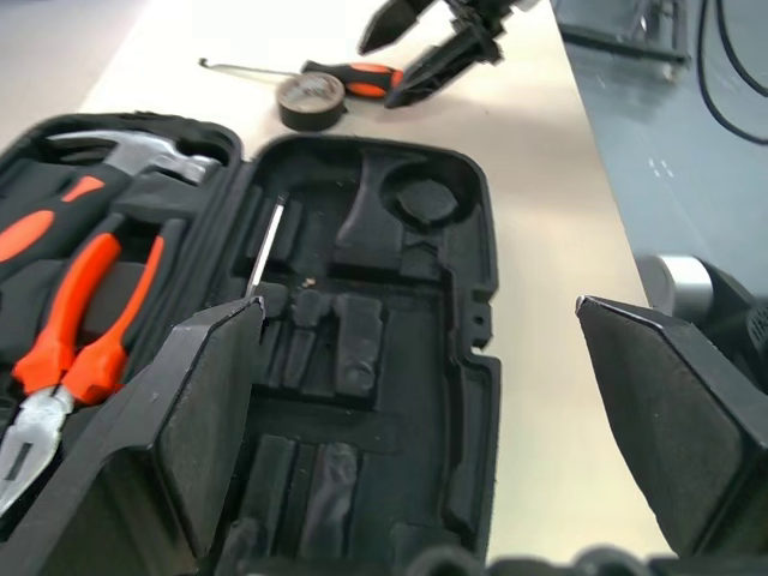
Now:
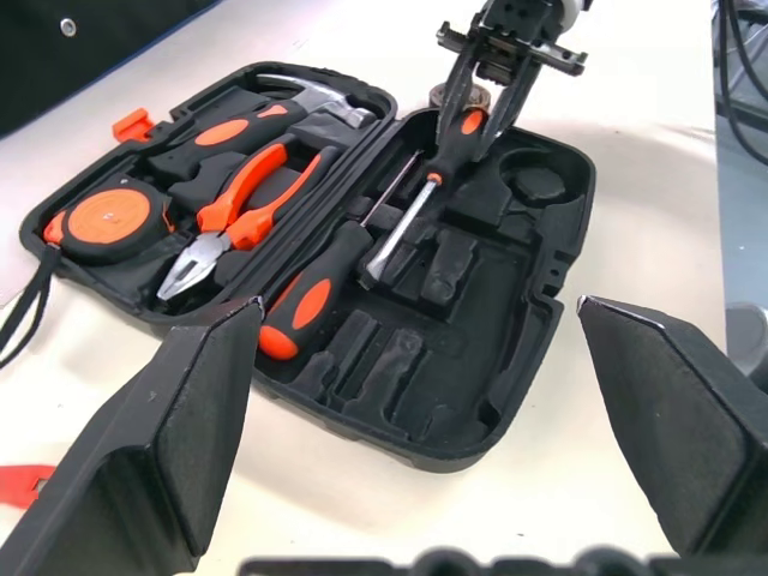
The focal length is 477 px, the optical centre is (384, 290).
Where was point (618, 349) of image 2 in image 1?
on the gripper
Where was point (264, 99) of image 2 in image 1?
[68, 169]
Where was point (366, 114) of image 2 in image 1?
[207, 163]
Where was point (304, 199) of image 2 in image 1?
[157, 307]
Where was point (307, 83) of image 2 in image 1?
[120, 134]
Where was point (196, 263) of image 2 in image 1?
[30, 445]
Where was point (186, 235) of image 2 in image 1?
[7, 404]
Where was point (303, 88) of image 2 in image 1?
[115, 143]
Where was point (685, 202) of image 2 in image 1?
[574, 178]
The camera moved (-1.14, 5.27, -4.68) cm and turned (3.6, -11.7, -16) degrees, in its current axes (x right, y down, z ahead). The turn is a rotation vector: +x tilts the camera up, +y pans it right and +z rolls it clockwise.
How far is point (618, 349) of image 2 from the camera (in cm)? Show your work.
Match in image 1: it moves with the camera, so can't triangulate
Depth by eye ~ 8.8 cm
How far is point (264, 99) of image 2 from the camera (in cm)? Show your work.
Match in image 1: (68, 169)
Lens distortion: small
With the camera's turn undone = (68, 169) rotated by (-3.6, 11.7, 16) degrees = (231, 150)
Parallax in y = 150 - 99 = 51 px
Pixels from centre = 150 - 290 = -140 px
Depth = (focal length * move down - pixels from centre * move ahead) / parallax = (477 * 5.27 - (-140) * (-4.68)) / 51 = (2513.79 - 655.2) / 51 = 1858.59 / 51 = 36.4 cm
